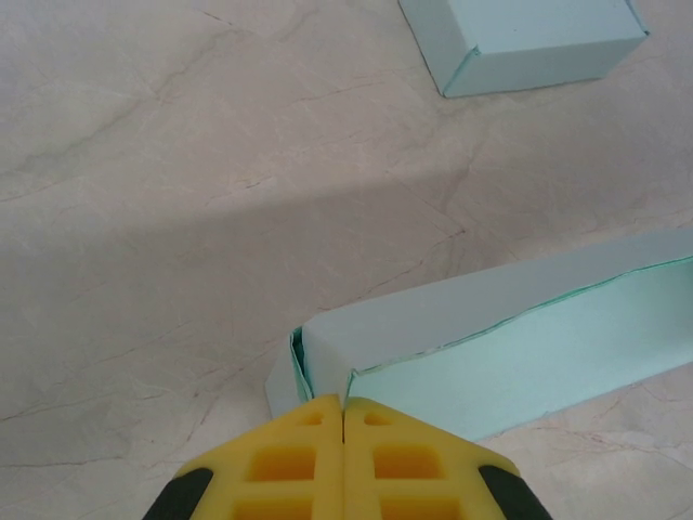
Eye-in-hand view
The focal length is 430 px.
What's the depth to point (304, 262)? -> 22.6 centimetres.
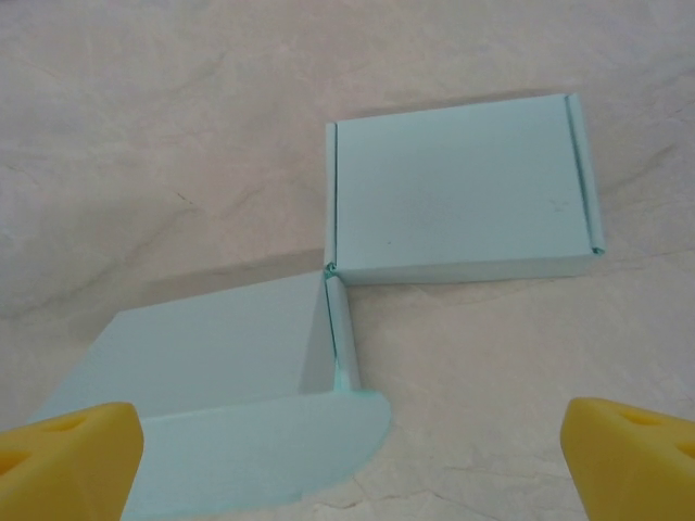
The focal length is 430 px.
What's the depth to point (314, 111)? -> 33.7 centimetres.
